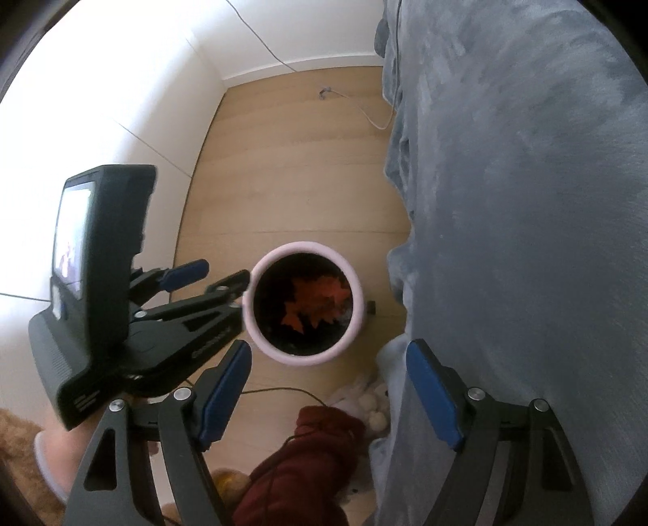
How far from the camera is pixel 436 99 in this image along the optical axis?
0.13 meters

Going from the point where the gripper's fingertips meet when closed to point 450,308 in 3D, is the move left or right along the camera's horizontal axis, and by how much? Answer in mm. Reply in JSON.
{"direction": "right", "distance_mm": 70}

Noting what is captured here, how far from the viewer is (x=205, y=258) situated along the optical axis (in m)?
0.62

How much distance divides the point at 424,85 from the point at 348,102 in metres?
0.60

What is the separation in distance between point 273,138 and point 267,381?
0.67m

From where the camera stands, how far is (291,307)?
48.9cm

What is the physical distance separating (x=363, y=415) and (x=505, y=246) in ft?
1.48

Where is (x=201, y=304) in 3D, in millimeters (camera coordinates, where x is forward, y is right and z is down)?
(137, -76, 16)

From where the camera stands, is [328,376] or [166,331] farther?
[328,376]

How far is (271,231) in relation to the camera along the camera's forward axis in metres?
0.60

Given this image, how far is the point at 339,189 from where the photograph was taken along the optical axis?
0.58m

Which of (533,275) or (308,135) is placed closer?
(533,275)

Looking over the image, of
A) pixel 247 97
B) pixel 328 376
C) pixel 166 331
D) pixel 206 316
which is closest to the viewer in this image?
pixel 166 331

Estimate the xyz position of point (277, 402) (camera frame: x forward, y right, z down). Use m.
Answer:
(0.538, -0.121, 0.300)

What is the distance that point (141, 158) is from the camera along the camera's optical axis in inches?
18.15

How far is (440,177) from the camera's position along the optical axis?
5.66 inches

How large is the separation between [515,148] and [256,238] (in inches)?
23.50

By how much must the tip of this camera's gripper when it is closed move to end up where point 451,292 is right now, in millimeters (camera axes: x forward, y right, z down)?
(2, 70, -28)

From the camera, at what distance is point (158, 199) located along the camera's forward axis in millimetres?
555

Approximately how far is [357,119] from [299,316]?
0.56 metres

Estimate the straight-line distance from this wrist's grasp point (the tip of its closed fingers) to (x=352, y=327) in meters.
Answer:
0.20

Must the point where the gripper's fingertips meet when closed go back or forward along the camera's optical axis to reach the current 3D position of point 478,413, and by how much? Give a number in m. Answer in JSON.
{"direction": "back", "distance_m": 0.071}

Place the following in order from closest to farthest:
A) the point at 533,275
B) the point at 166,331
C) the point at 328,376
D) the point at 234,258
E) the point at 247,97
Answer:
the point at 533,275, the point at 166,331, the point at 328,376, the point at 234,258, the point at 247,97

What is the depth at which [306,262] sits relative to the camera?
1.371ft

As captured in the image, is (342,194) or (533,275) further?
(342,194)

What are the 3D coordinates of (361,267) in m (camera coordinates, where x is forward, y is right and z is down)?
(0.549, 0.074, -0.023)

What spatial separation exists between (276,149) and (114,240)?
0.68 m
